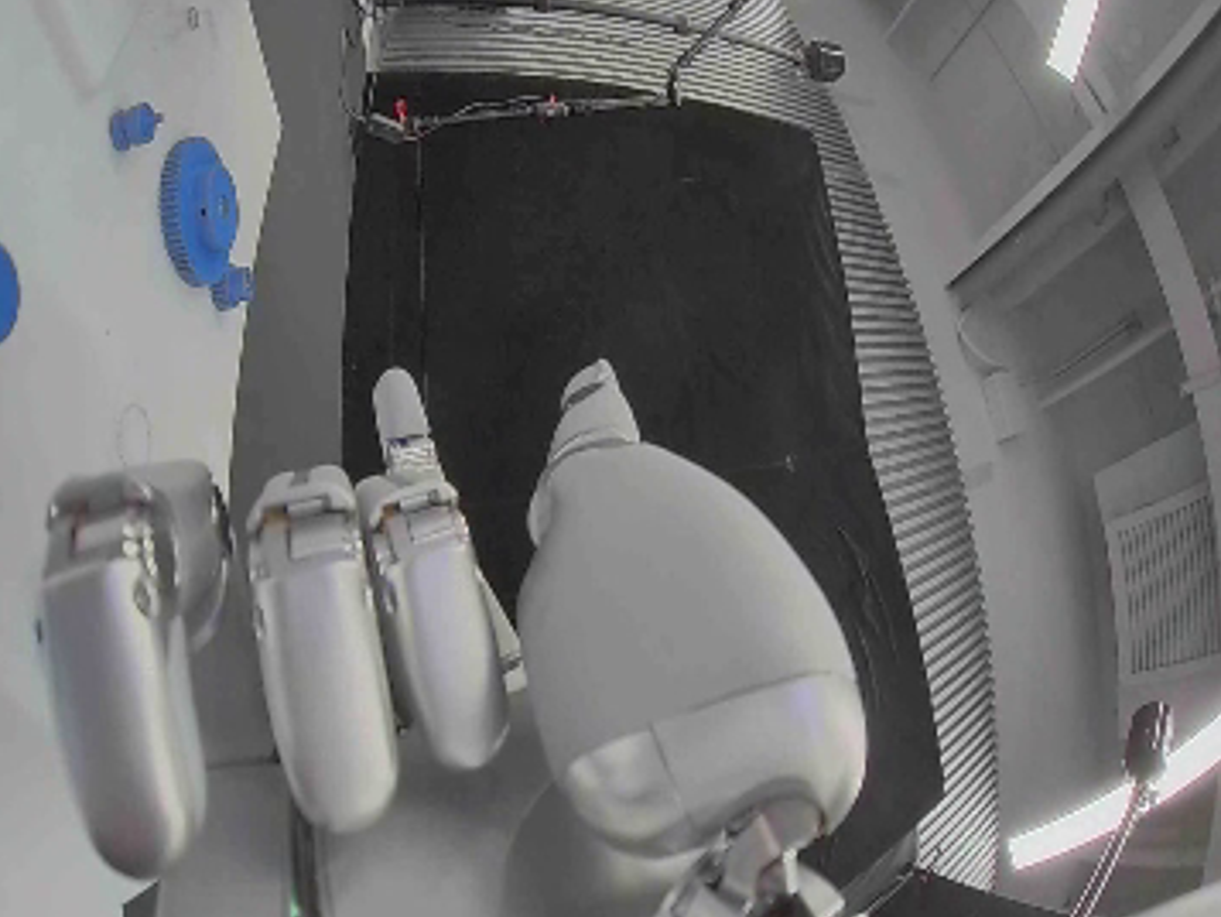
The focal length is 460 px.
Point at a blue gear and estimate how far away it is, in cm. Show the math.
Position in the image: (196, 193)
Endpoints: (200, 138), (200, 285)
Size in the image = 285 - 138 = 147 px
True size ~ 6.1 cm
Distance from the camera = focal length * true size / size in the image = 460 * 6.1 / 147 = 19.1 cm
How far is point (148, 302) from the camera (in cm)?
15.8
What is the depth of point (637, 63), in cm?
115.0
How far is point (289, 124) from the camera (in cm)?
35.6
